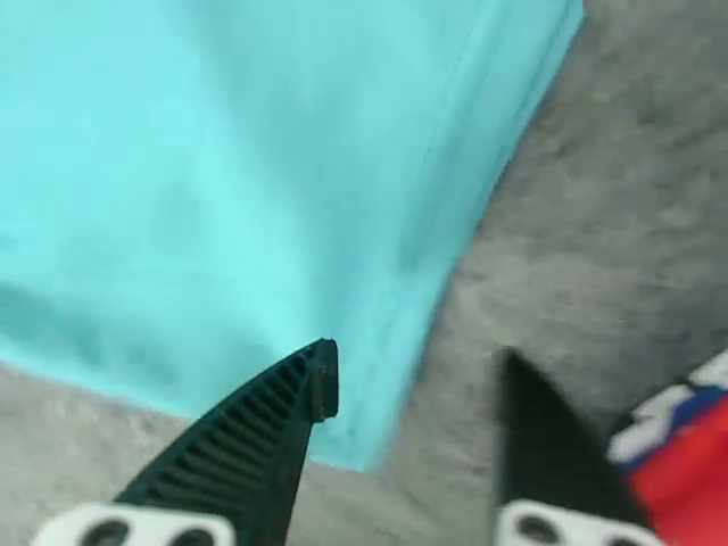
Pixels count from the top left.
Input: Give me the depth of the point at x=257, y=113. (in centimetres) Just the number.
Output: 13.9
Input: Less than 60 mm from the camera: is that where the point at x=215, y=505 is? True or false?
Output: false
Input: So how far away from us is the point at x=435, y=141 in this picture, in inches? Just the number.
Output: 5.5
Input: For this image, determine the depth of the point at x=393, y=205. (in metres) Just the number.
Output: 0.149
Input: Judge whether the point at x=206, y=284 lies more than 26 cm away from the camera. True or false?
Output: false
